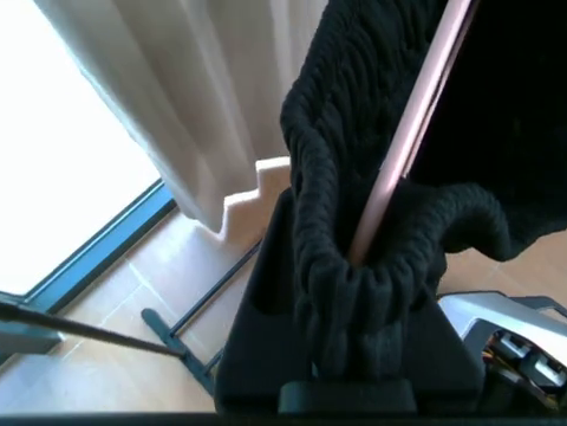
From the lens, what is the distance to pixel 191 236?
53.25 inches

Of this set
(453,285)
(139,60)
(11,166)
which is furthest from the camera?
(453,285)

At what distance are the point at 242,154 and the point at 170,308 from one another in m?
0.552

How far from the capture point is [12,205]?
1.035 m

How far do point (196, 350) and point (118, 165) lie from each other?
2.052ft

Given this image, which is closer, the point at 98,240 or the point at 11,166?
the point at 11,166

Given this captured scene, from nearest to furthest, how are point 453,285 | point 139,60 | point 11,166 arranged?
point 139,60, point 11,166, point 453,285

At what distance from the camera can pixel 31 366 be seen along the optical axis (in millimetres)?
1248

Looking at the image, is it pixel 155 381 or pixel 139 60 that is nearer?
pixel 139 60

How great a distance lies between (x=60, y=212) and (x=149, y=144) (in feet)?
1.794

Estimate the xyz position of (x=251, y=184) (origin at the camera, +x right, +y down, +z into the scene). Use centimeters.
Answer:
(-11.0, -10.0, 131.9)

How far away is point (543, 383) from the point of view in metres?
0.907

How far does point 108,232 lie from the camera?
1330mm

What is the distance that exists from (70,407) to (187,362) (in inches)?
14.55

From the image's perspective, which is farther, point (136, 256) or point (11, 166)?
point (136, 256)

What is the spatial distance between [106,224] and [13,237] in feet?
0.946

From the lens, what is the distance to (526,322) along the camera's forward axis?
3.038ft

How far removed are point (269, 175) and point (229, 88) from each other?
50.4cm

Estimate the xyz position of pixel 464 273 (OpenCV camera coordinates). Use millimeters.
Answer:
(588, 197, 1216)

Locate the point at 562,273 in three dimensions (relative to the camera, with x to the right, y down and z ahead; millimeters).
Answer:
(892, 194, 1181)

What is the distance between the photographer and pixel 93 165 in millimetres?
1137

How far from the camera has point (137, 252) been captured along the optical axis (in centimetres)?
134.8

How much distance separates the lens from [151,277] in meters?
1.305
